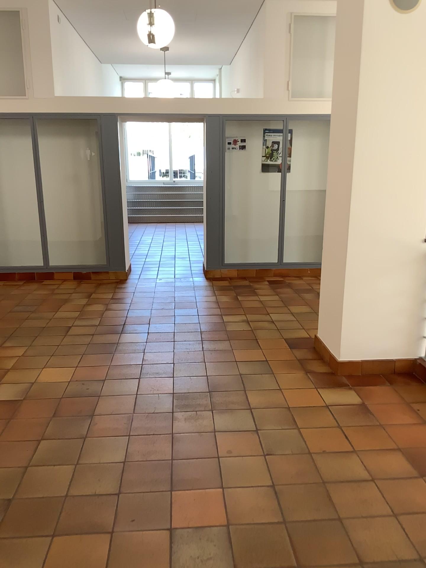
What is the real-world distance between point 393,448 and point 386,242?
143 cm

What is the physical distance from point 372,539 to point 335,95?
109 inches

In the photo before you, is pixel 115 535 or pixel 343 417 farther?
pixel 343 417

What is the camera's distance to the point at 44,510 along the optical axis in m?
2.16

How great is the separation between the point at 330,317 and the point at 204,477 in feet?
5.85

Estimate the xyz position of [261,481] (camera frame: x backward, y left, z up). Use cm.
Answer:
(-236, -25, -102)

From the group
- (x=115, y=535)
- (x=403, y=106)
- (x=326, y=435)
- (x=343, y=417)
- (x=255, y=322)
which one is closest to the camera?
(x=115, y=535)

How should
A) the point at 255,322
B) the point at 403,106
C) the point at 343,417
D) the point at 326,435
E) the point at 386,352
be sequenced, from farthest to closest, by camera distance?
the point at 255,322
the point at 386,352
the point at 403,106
the point at 343,417
the point at 326,435

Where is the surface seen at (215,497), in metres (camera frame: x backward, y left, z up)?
(-2.25, -0.01, -1.05)

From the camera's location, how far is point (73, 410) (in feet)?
9.87

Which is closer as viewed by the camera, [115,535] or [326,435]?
[115,535]

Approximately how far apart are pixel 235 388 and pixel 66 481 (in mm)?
1339

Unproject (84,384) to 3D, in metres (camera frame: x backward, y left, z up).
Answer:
(-3.36, 0.91, -0.76)

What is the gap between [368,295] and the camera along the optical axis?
344 centimetres

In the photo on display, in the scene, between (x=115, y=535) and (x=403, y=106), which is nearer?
(x=115, y=535)

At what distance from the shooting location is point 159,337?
4230 mm

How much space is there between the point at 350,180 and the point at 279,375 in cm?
150

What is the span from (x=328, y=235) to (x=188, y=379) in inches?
59.1

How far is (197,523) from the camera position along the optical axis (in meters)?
2.09

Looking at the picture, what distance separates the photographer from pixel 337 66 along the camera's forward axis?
3.35 m

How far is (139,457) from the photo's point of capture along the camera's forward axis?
8.34 ft

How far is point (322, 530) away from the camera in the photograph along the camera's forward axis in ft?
6.73

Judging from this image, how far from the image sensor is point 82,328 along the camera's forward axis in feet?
14.5
